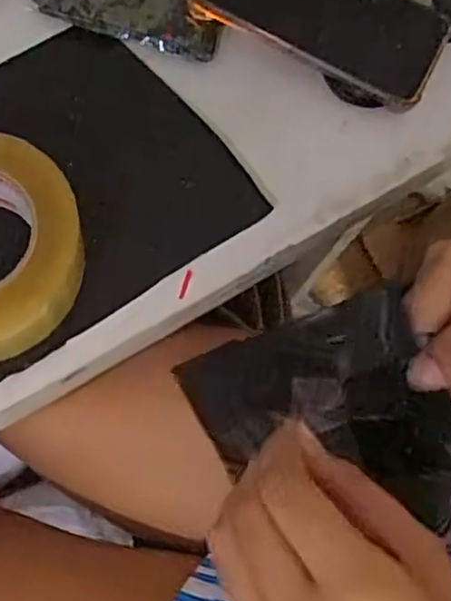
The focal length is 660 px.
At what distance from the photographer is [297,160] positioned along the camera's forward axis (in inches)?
17.44

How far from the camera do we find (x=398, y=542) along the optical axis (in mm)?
241

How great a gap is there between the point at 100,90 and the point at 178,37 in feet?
0.214

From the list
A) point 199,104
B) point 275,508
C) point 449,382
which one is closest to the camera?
point 275,508

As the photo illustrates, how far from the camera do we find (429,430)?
1.270 feet

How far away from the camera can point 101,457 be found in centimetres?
44.6

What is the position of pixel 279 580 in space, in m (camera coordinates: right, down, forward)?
(0.015, 0.085, 0.218)

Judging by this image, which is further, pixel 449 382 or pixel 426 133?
pixel 426 133

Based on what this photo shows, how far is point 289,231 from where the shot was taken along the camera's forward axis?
0.419 meters

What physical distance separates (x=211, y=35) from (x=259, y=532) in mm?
335

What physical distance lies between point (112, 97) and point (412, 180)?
0.665 ft

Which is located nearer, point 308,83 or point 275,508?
point 275,508

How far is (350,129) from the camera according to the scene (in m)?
0.451

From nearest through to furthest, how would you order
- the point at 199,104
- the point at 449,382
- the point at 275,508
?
the point at 275,508, the point at 449,382, the point at 199,104

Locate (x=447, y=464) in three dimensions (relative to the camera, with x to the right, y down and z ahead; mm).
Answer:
(114, 84, 378)

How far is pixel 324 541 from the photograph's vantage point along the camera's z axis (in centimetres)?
21.7

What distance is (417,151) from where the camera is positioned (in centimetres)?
45.3

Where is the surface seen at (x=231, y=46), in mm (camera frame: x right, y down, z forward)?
(4, -173, 439)

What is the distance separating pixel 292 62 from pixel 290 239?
123 mm

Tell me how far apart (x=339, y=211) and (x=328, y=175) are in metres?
0.030

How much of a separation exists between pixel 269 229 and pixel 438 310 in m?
0.135

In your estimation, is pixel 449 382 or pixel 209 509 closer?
pixel 449 382

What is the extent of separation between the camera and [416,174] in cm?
44.4
